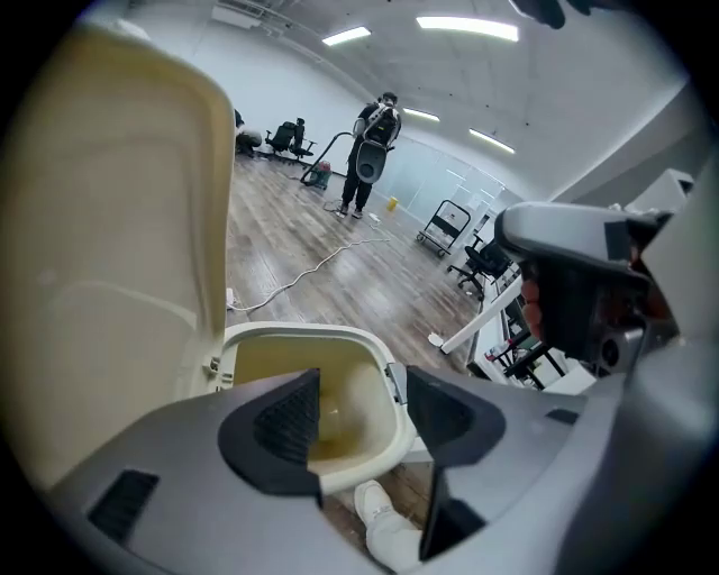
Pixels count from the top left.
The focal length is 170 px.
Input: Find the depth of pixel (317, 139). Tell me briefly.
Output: In this image, the depth of pixel (317, 139) is roughly 374.7 centimeters.
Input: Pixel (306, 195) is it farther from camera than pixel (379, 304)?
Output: Yes.
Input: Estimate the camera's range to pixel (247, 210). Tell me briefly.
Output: Along the camera's viewing axis, pixel (247, 210) is 115.5 centimeters out.
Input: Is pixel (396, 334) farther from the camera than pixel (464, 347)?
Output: No.
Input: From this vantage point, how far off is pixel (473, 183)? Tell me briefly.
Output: The camera sees pixel (473, 183) at a depth of 389.5 centimeters.
